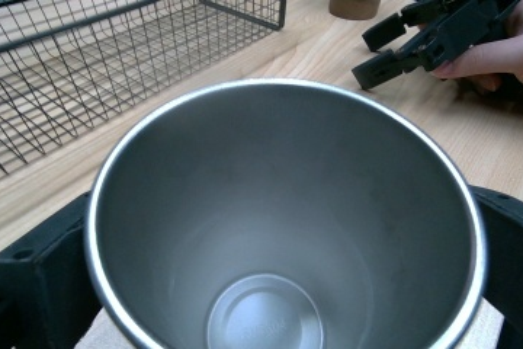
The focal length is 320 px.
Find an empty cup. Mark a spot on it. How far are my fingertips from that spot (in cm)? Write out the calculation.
Where the fingertips would meet: pixel (284, 195), depth: about 11.4 cm
Empty cup: pixel (276, 218), depth: about 12.6 cm
Ahead = object depth - fingertip depth = 12.6 - 11.4 = 1.2 cm
Right of the fingertips: about -0.2 cm
Down from the fingertips: about 1.0 cm
Total distance = sqrt(ahead^2 + right^2 + down^2) = sqrt(1.2^2 + (-0.2)^2 + 1.0^2) = 1.6 cm
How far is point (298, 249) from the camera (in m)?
0.134
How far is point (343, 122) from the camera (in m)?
0.088
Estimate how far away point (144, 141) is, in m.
0.075
